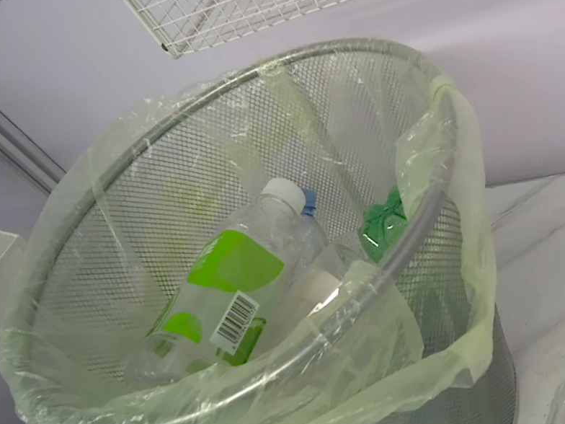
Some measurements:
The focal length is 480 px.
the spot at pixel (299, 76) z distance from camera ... 0.378 m.
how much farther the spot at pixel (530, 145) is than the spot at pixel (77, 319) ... 0.196 m.
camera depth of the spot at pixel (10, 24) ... 0.685 m.
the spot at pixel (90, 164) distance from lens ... 0.383 m.
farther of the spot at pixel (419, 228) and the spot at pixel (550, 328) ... The spot at pixel (550, 328).
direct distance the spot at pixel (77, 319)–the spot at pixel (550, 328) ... 0.376 m.
